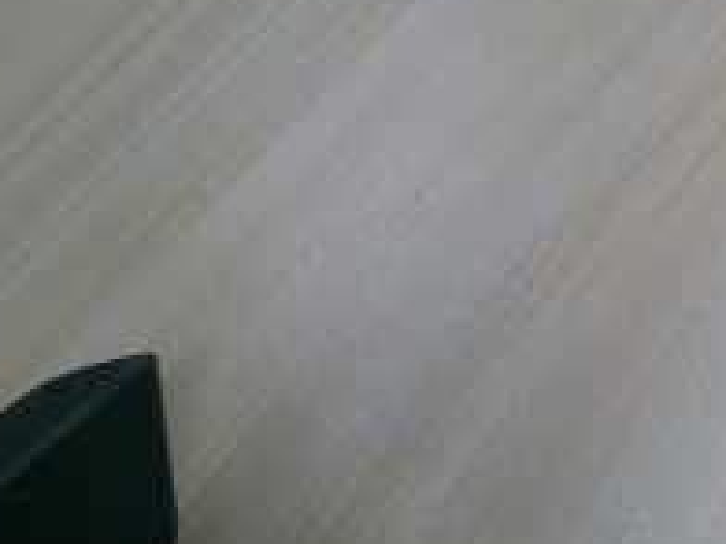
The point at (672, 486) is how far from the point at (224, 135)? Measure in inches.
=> ~3.3 in
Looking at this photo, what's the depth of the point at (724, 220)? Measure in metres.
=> ~0.111 m
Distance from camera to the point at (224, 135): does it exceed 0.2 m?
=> nope
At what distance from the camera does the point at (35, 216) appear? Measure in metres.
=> ~0.126 m
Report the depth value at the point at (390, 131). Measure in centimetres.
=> ~12.6 cm
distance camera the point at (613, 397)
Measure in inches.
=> ~3.9 in
